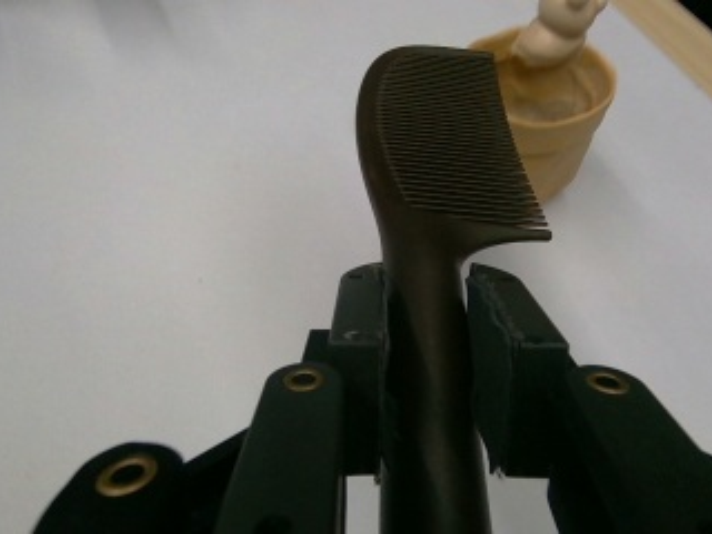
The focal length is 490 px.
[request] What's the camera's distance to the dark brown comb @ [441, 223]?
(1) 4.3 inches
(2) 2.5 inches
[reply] (1)
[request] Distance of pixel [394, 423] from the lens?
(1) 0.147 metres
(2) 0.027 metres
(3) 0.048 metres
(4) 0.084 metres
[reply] (4)
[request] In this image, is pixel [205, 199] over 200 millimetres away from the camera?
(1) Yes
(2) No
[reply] (1)
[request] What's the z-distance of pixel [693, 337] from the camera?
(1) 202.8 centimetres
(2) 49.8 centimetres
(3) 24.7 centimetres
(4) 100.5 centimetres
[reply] (3)
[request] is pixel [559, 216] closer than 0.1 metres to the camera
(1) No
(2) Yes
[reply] (1)
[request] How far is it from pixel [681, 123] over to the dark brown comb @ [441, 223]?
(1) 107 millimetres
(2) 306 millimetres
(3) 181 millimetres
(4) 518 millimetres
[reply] (2)
